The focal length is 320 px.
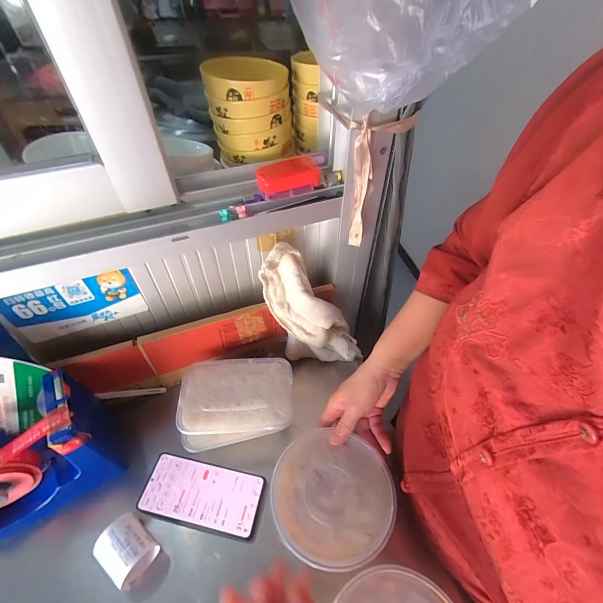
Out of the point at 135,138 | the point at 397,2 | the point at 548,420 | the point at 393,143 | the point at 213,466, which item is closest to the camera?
the point at 548,420

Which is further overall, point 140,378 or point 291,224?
point 140,378

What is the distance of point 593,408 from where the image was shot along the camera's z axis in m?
0.180

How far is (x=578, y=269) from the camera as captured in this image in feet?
0.624

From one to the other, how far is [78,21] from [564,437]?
0.463 meters

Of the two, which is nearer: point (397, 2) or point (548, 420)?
point (548, 420)

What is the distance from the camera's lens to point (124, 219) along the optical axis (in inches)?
14.82

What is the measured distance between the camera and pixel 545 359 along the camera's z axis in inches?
8.05

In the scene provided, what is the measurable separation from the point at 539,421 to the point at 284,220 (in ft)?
1.058

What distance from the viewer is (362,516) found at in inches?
14.55

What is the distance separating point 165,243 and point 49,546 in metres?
0.418

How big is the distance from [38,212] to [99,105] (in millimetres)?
130

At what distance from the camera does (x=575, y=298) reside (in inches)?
7.29

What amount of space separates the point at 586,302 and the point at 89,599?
1.849ft

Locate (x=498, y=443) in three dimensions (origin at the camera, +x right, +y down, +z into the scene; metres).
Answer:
(0.135, 0.097, 0.220)

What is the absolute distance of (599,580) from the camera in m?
0.169

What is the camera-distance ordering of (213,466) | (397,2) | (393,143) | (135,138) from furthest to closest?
(213,466) → (393,143) → (135,138) → (397,2)

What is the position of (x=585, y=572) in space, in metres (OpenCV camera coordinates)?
(0.152, 0.145, 0.173)

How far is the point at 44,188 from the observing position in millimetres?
329

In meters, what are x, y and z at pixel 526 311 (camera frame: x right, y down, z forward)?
(0.150, 0.007, 0.215)

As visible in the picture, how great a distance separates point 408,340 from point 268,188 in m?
0.254

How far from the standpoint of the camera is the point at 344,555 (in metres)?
0.351

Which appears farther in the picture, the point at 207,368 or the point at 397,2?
the point at 207,368
